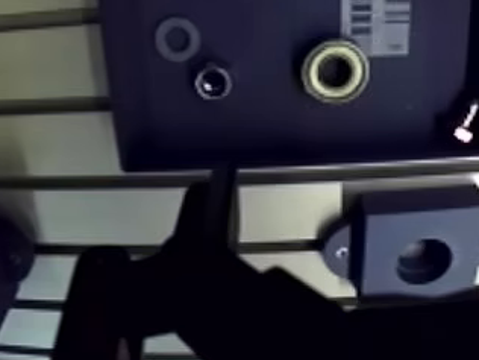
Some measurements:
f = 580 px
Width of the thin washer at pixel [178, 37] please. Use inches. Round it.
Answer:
1 in
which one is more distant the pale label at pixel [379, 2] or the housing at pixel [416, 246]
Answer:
the housing
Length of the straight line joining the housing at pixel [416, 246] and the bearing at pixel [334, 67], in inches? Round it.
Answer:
5 in
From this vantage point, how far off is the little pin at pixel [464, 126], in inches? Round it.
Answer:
12 in
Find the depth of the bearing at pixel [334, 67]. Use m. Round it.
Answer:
0.30 m
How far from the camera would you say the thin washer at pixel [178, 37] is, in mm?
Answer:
292 mm
